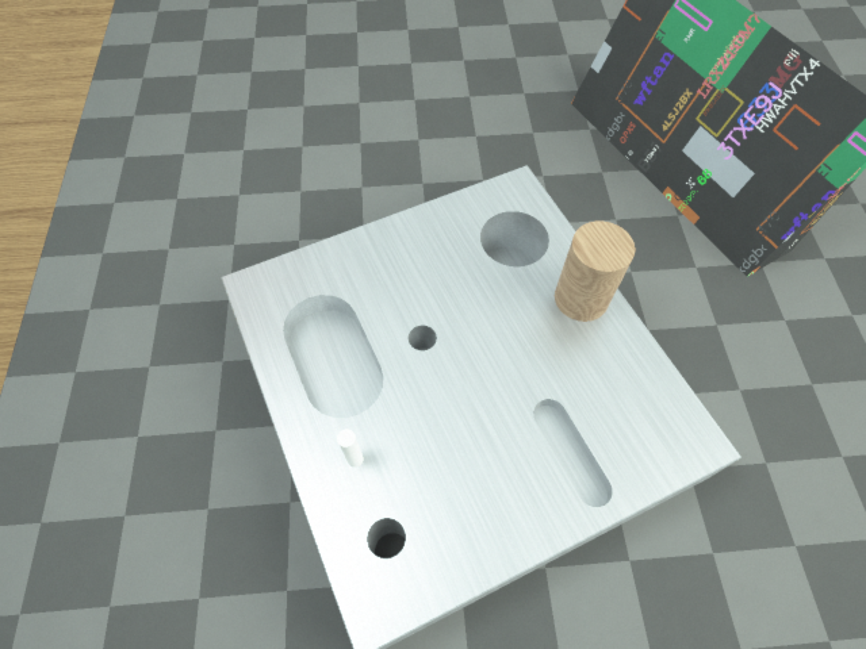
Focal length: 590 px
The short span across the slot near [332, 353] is 3.3 centimetres.
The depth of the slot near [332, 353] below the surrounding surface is 1.4 centimetres.
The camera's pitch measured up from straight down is 29 degrees.
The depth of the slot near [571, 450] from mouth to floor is 0.7 centimetres.
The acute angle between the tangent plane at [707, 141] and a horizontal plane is 70 degrees.
